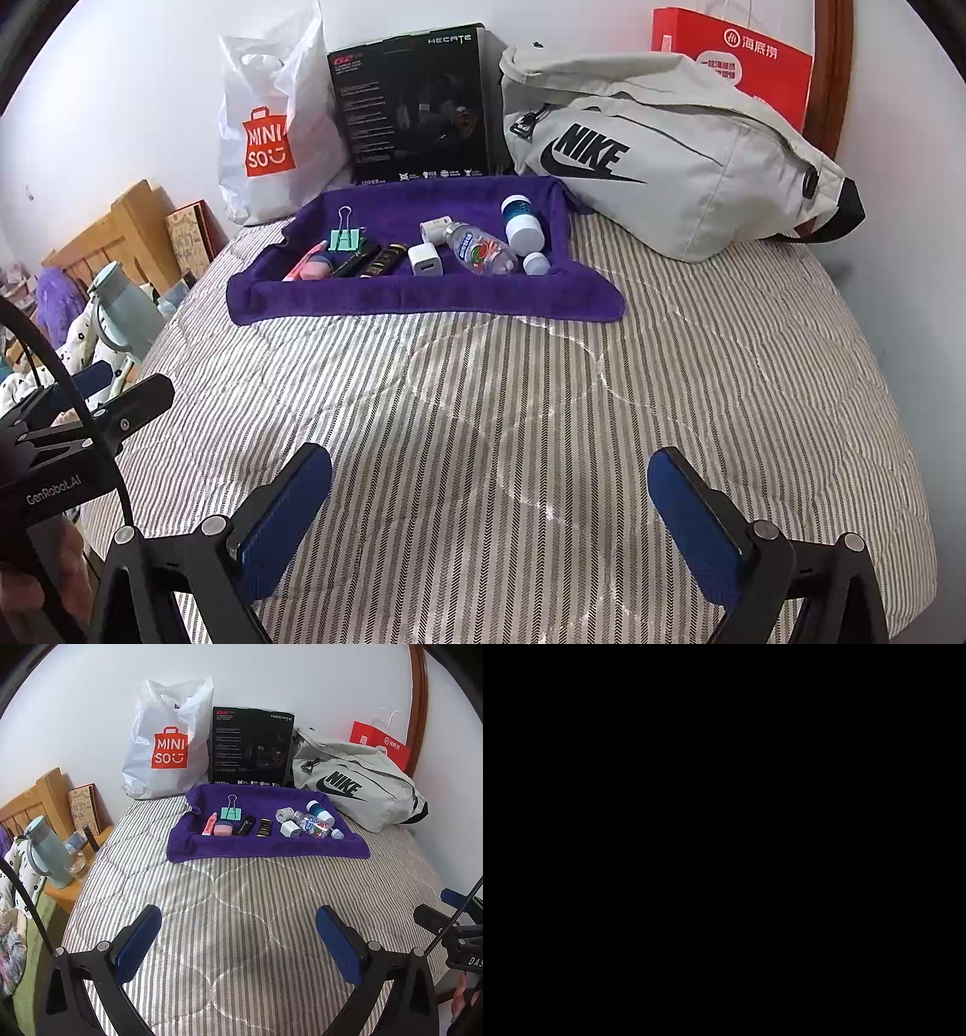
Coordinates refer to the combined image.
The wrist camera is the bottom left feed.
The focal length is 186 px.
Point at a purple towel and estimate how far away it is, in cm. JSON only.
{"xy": [265, 849], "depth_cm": 31.0}
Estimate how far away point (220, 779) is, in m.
0.492
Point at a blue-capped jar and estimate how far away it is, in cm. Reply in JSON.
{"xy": [320, 812], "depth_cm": 38.0}
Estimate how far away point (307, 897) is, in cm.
26.5
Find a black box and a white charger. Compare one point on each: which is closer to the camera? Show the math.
Black box: pixel (252, 746), depth ≈ 42.7 cm
White charger: pixel (290, 829), depth ≈ 33.8 cm
Compare the depths: 33.8 < 42.7
Answer: white charger
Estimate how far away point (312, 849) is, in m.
0.318
